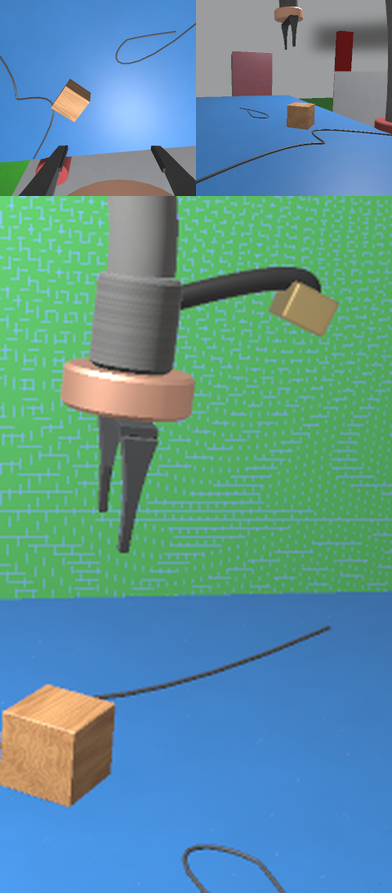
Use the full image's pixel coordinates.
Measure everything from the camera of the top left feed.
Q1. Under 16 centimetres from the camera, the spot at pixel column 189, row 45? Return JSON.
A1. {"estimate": false}

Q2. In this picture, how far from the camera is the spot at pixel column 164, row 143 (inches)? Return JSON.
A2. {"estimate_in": 16.1}

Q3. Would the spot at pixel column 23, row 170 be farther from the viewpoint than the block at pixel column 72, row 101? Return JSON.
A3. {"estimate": true}

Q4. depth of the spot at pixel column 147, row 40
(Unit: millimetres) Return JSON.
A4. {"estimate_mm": 313}

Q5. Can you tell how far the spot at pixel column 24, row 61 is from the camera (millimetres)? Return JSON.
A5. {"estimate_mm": 323}

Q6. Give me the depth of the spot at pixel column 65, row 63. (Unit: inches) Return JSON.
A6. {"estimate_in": 12.8}

